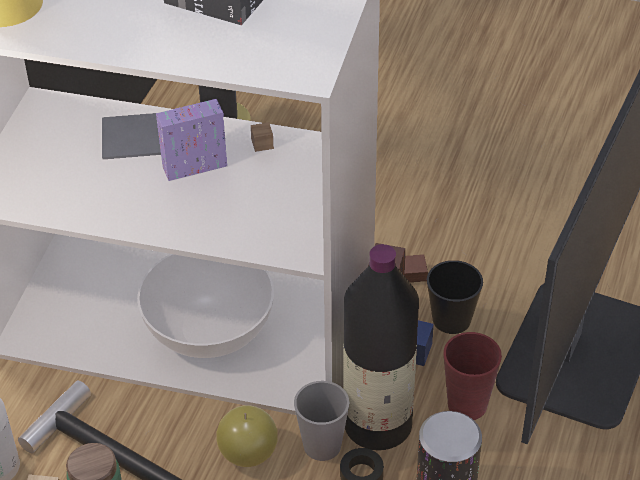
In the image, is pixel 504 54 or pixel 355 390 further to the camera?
pixel 504 54

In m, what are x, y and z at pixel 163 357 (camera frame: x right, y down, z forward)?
(-0.209, 0.157, 1.883)

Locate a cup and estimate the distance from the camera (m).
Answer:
[474,362], 1.812 m

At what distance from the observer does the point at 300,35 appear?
1.51 m

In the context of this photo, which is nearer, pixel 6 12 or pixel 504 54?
pixel 6 12

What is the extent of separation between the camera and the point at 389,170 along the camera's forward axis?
7.054ft

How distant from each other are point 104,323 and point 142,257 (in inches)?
5.17

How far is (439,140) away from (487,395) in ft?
1.79

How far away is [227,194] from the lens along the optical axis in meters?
1.72

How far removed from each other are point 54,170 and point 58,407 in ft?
1.00

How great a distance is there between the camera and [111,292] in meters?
1.97

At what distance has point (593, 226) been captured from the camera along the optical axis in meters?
1.62

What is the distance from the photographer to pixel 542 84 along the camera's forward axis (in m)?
2.29

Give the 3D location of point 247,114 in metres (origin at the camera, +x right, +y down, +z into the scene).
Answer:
(-0.113, -0.195, 2.193)

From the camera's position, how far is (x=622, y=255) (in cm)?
201.8

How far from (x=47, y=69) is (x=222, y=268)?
1.741 ft

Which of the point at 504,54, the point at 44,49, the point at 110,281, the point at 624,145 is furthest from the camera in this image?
the point at 504,54

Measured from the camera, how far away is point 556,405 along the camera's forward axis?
1817mm
